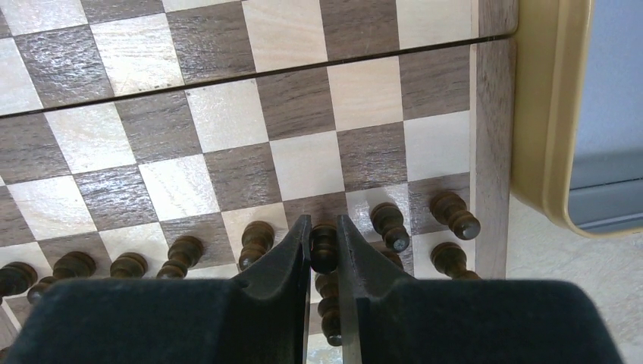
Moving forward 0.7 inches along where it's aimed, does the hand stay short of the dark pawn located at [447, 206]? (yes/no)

No

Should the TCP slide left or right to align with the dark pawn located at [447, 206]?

My answer: right.

